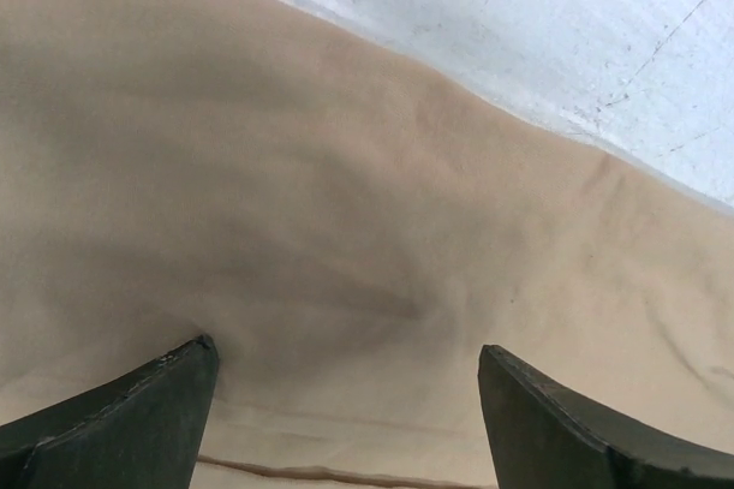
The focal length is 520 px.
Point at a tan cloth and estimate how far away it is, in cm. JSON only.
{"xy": [156, 171], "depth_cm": 12.6}
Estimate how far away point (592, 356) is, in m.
0.20
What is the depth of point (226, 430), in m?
0.16
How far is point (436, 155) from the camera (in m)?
0.14
